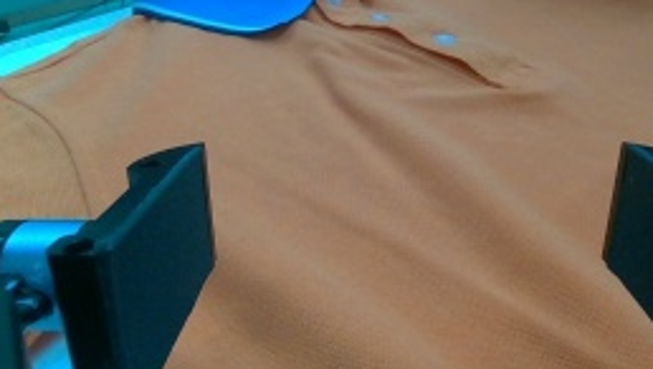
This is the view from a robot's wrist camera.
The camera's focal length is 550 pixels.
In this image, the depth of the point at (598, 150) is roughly 21.9 centimeters.
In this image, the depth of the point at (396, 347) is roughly 15.3 centimeters.
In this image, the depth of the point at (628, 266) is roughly 10.1 centimeters.
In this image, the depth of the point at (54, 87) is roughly 29.9 centimeters.
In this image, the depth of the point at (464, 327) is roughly 15.7 centimeters.
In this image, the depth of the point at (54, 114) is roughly 27.4 centimeters.
